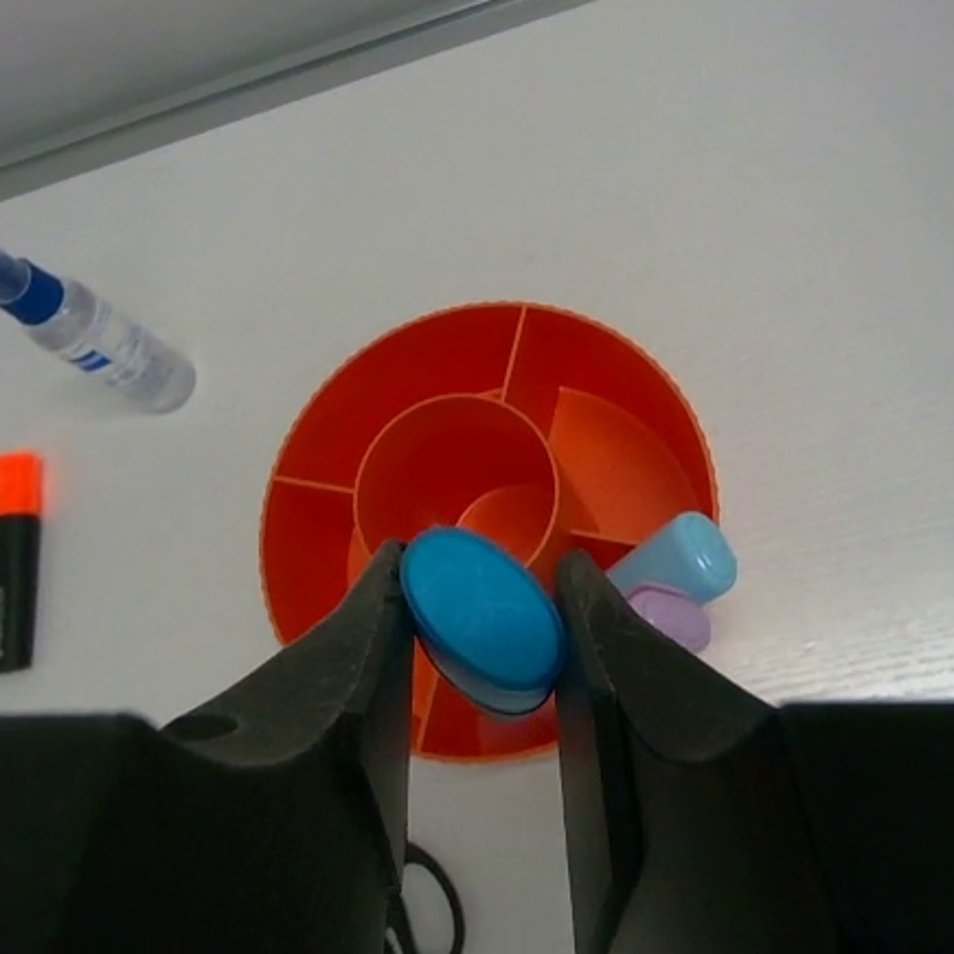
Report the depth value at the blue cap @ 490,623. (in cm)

11

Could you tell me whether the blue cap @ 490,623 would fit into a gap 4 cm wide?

Yes.

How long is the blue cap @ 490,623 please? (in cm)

3

